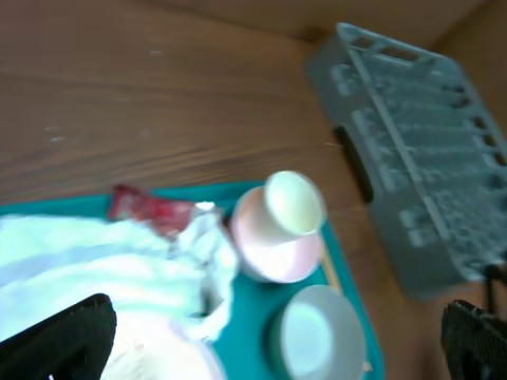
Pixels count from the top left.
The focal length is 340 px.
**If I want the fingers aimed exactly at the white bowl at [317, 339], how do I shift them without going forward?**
Right: 45mm and down: 280mm

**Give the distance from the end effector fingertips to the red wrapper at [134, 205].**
~284mm

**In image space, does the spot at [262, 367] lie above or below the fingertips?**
Below

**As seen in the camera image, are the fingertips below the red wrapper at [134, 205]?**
Yes

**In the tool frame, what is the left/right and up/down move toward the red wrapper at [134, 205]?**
Left: 145mm and down: 90mm

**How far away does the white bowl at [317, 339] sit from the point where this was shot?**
~425mm

